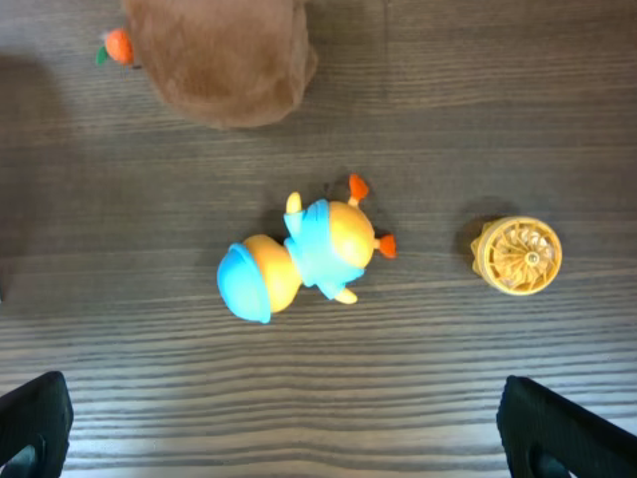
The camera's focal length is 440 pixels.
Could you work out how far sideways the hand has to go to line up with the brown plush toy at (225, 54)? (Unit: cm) left by 3.2
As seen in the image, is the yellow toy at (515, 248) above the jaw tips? yes
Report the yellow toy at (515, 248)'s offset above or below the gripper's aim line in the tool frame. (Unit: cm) down by 5.0
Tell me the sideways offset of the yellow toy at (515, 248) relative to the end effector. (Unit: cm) right by 14.3
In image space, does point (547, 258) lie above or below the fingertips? above
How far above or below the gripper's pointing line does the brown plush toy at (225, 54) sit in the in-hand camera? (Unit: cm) up by 6.4
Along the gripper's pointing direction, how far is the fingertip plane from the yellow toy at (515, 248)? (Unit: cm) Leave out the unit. 17.5
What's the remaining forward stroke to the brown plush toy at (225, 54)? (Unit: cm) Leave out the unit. 15.8
